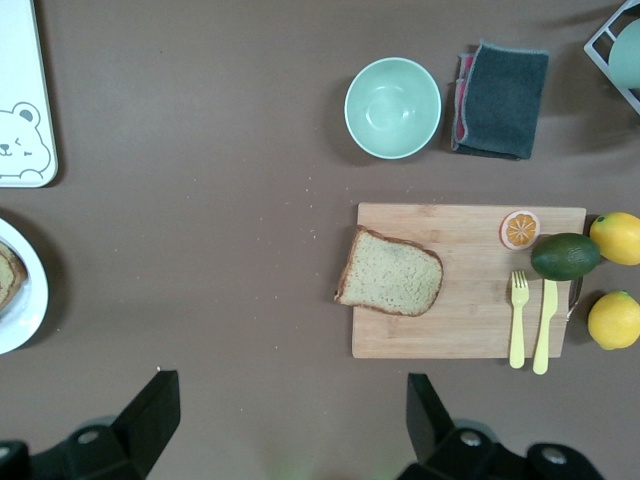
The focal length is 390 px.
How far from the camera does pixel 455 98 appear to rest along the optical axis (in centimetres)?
51.4

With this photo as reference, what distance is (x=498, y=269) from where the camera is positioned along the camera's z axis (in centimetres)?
56.7

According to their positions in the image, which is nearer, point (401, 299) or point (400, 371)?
point (401, 299)

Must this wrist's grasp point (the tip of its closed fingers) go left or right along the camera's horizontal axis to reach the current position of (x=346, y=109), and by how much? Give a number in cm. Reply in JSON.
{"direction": "right", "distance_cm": 4.1}

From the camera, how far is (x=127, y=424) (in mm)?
113

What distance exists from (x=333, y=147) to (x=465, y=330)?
1.112 feet

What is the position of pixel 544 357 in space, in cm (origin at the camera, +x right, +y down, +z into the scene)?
(34.4, 18.0, 59.5)

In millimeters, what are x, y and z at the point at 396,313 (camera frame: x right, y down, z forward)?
(107, 104, 559)

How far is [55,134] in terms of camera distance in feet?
1.713

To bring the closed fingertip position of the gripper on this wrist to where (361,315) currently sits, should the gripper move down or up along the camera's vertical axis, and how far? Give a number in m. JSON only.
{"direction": "down", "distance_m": 0.051}

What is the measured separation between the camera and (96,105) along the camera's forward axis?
51.5 centimetres

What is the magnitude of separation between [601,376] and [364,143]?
0.547 metres

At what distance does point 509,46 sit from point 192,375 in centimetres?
66.2

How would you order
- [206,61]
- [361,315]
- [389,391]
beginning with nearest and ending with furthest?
1. [206,61]
2. [361,315]
3. [389,391]

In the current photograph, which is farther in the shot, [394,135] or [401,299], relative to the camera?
[401,299]

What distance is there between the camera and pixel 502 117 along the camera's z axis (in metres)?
0.511

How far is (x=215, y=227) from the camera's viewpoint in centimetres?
55.7

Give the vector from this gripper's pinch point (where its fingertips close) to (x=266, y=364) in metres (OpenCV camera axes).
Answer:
(-0.077, 0.133, 0.443)

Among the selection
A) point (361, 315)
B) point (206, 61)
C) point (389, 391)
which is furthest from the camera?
point (389, 391)

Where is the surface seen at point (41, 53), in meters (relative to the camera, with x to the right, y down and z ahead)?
(-0.365, -0.245, 0.498)

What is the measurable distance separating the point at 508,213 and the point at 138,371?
0.607 meters

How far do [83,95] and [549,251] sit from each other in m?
0.659

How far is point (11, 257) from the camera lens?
21.17 inches

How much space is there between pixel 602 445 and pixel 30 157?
1003 millimetres

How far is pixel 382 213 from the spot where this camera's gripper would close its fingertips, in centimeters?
40.6

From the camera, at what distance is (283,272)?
575mm
